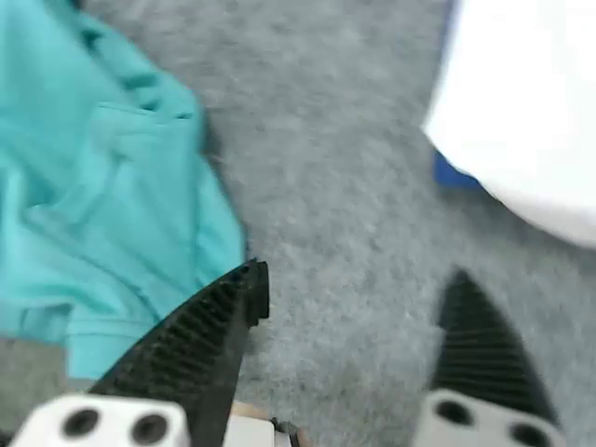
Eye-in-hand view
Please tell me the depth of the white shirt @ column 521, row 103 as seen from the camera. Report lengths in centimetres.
~19.9 cm
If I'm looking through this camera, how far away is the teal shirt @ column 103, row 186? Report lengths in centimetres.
~22.0 cm
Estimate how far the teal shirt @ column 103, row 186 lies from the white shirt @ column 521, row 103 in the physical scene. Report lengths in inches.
~8.3 in
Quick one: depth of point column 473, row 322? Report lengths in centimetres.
~10.0 cm
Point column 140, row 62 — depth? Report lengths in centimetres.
~22.6 cm
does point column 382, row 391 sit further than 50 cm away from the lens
no
